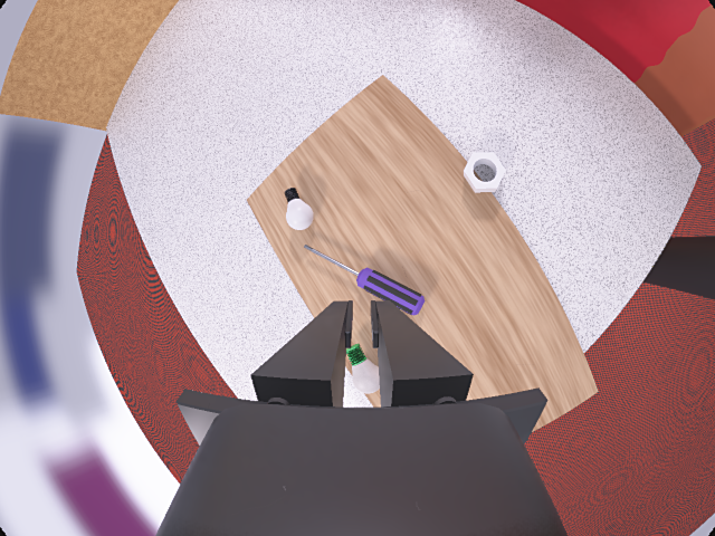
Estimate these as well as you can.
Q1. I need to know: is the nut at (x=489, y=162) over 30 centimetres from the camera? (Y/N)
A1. N.

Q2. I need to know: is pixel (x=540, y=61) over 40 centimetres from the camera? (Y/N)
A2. N.

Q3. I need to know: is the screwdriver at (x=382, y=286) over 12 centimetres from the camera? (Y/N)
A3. Y.

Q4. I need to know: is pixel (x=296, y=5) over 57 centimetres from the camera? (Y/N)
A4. N.

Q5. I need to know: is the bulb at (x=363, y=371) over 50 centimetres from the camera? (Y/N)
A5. N.

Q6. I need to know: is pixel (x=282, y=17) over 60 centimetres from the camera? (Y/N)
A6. N.

